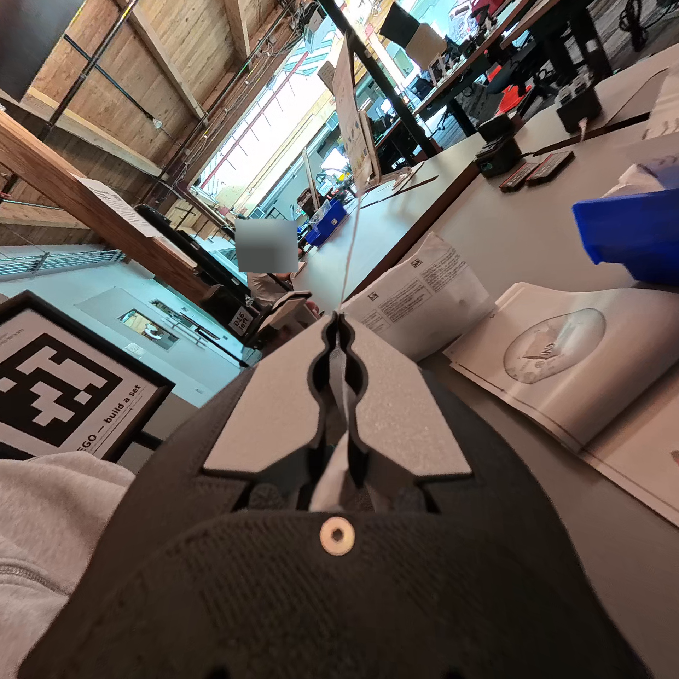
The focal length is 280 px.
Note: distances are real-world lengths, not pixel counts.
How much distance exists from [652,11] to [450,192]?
3204mm

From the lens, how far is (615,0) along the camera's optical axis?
9.138 ft

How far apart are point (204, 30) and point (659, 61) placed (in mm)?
5750

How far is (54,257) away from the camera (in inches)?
145.74

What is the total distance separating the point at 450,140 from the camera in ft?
14.38

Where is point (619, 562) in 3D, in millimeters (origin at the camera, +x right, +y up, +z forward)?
(159, -126, 161)

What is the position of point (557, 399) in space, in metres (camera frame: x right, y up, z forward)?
(0.159, -0.044, 0.207)

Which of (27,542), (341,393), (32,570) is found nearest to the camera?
(32,570)

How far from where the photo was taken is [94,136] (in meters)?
3.29

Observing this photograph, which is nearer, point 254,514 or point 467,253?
point 254,514

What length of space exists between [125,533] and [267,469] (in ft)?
0.09

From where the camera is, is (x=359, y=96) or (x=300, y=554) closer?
(x=300, y=554)

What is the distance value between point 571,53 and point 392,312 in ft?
12.56

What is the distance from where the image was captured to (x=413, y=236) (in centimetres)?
72.9

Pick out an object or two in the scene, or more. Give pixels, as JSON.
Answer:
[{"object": "strip", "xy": [353, 238]}]

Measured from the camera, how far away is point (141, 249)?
5.339 ft

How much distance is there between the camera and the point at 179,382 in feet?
13.40

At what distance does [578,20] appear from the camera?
158.9cm
